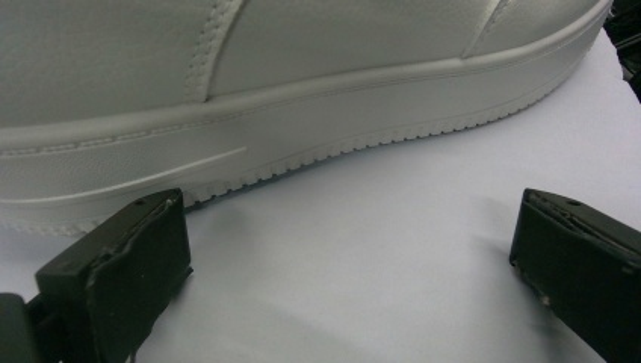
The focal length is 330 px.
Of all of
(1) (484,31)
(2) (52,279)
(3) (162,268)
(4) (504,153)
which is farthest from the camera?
(4) (504,153)

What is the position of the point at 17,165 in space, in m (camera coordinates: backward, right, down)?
(-0.072, -0.067, -0.003)

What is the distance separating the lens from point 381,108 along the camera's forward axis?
0.335 ft

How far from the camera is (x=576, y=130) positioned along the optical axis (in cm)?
13.1

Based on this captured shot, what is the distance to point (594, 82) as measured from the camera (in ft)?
0.493

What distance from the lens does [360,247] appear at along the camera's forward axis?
3.98 inches

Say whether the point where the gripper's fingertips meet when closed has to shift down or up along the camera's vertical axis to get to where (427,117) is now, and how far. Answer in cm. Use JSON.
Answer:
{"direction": "up", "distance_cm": 2.9}

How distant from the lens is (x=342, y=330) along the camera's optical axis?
0.087m

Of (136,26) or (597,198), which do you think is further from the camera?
(597,198)

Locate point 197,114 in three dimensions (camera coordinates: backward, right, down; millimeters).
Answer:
(-79, -29, -16)

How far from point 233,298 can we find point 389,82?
0.248 ft

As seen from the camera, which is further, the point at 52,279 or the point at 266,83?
the point at 266,83

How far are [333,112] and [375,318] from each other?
2.31 inches

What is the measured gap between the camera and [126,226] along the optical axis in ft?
0.212

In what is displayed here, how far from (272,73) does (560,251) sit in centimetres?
7.6

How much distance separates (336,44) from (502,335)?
0.283ft

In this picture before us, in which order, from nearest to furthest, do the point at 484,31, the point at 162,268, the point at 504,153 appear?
the point at 162,268, the point at 484,31, the point at 504,153

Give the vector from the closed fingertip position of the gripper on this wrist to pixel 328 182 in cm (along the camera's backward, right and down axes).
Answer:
(-0.3, -0.6, -0.6)

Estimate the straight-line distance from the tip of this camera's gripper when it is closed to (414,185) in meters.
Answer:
0.025

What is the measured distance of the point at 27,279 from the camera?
84 millimetres

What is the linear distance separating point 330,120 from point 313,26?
0.031 metres

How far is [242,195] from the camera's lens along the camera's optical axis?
0.112 m

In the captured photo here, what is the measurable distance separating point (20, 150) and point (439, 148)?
0.123 metres

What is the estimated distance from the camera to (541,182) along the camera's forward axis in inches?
4.56

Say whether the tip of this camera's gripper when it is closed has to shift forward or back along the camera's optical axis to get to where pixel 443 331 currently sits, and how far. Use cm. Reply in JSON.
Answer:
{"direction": "back", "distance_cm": 2.6}

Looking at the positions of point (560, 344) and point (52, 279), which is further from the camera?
point (560, 344)

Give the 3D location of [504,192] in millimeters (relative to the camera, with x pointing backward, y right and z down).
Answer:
(-113, 64, 4)
